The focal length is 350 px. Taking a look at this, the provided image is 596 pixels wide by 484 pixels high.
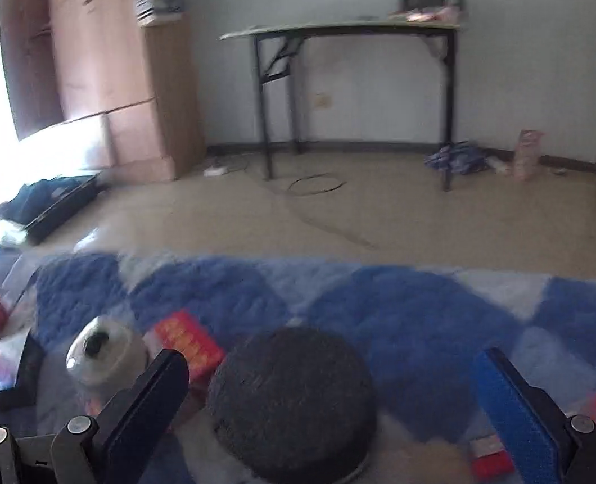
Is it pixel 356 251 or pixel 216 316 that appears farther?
pixel 356 251

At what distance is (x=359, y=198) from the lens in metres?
1.48

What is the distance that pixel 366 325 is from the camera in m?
0.23

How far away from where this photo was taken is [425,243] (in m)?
1.18

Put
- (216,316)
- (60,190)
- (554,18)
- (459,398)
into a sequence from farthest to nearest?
1. (60,190)
2. (554,18)
3. (216,316)
4. (459,398)

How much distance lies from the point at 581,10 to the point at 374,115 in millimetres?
1389

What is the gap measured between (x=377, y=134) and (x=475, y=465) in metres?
1.93

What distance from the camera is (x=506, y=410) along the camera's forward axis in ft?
0.25

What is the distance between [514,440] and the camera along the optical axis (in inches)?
2.66

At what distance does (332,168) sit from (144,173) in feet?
3.52

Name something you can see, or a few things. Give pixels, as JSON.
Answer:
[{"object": "dark round foam-topped canister", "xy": [293, 406]}]

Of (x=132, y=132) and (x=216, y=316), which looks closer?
(x=216, y=316)

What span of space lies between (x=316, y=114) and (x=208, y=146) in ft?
2.45

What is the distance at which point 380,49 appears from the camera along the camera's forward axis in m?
1.60

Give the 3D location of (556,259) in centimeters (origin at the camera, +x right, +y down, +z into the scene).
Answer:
(91.1, 6.0, 99.9)

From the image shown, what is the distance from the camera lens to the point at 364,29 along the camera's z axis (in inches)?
50.90

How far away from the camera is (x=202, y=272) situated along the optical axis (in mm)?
316

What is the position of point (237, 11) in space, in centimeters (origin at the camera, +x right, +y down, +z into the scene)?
(-37.4, -129.3, 165.5)
